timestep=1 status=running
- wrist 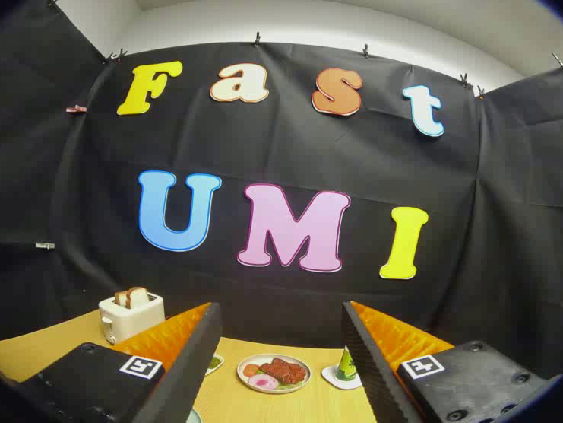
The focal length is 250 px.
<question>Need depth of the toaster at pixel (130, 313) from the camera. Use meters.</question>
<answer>0.544 metres.</answer>
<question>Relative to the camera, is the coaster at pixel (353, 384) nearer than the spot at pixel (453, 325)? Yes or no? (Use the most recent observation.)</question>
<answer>Yes.</answer>
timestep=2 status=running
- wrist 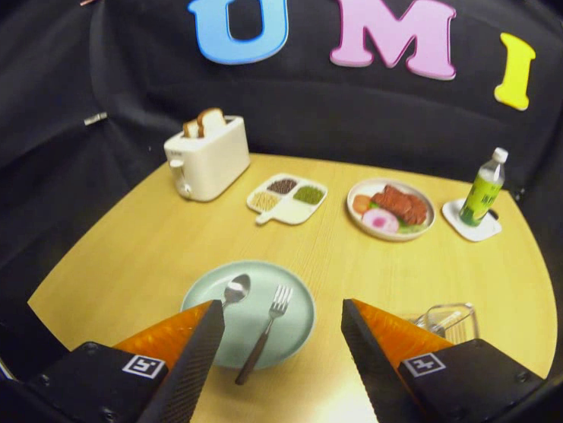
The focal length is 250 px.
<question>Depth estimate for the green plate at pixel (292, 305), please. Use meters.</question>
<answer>0.350 metres.</answer>
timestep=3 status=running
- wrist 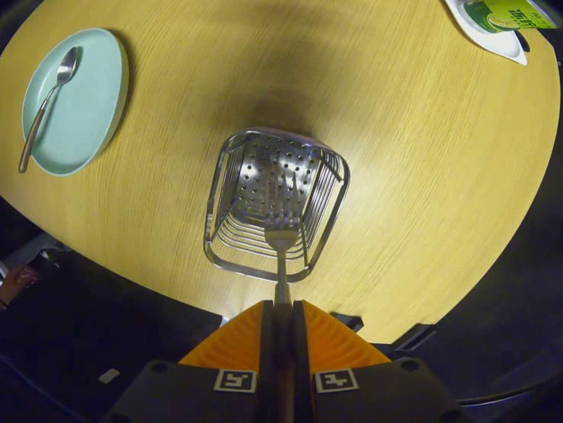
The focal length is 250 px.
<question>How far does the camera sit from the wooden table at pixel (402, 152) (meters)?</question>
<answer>0.215 metres.</answer>
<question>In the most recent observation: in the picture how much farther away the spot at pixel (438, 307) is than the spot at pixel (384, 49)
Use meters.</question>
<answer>0.127 metres.</answer>
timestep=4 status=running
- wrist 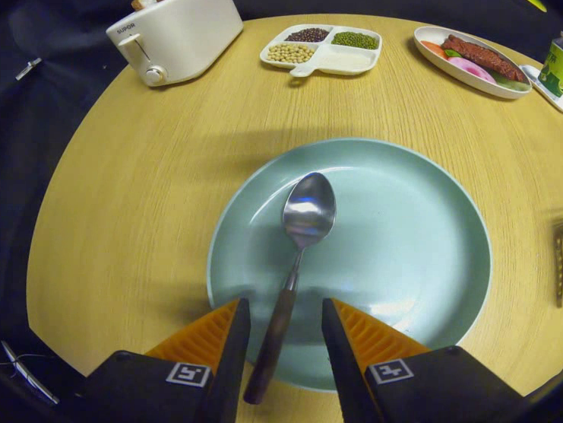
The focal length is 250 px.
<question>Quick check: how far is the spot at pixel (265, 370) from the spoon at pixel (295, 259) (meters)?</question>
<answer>0.091 metres.</answer>
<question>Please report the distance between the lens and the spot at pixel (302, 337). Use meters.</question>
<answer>0.154 metres.</answer>
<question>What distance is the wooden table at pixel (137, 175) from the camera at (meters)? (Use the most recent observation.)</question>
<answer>0.256 metres.</answer>
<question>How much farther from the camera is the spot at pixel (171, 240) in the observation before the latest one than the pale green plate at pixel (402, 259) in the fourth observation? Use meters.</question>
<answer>0.108 metres.</answer>
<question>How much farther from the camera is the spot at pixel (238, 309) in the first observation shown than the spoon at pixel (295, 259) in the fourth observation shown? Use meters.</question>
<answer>0.641 metres.</answer>
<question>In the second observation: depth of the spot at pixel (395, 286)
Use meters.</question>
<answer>0.363 metres.</answer>
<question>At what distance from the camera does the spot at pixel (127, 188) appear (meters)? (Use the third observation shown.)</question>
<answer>0.249 metres.</answer>
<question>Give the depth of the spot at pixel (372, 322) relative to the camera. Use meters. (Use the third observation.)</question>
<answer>0.313 metres.</answer>
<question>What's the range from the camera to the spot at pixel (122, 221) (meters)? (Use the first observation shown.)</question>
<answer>0.832 metres.</answer>
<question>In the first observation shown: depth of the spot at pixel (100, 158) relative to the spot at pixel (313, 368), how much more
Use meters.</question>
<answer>0.252 metres.</answer>
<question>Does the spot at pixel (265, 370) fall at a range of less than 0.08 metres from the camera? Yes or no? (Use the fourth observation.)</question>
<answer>No.</answer>
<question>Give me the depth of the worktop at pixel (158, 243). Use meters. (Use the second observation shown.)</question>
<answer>0.482 metres.</answer>
